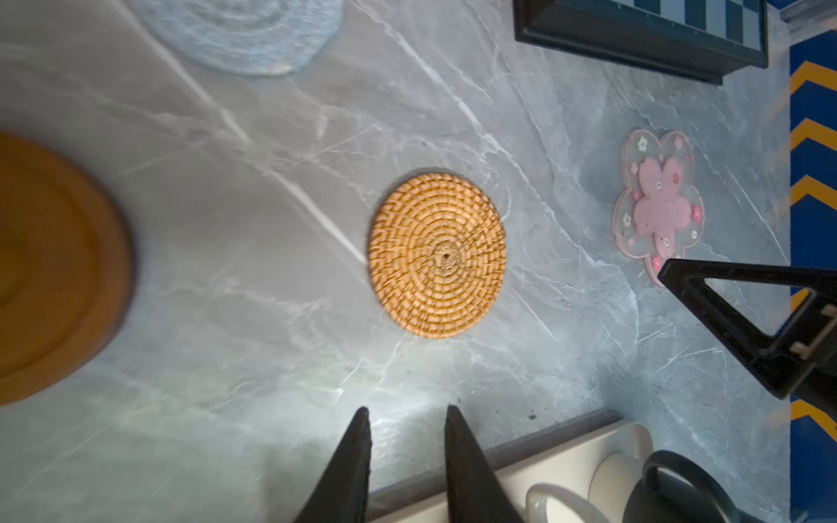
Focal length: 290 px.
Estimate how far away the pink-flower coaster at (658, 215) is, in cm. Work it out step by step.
Real size ≈ 14.2 cm
Opposite edges: (655, 282), (663, 137)
Size in the image = √((663 − 655)² + (282 − 137)²) = 145 px
Depth = focal length × real size ÷ size in the image = 290 × 14.2 ÷ 145 = 28.4 cm
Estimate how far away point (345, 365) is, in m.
0.184
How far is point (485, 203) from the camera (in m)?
0.216
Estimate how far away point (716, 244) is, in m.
0.354
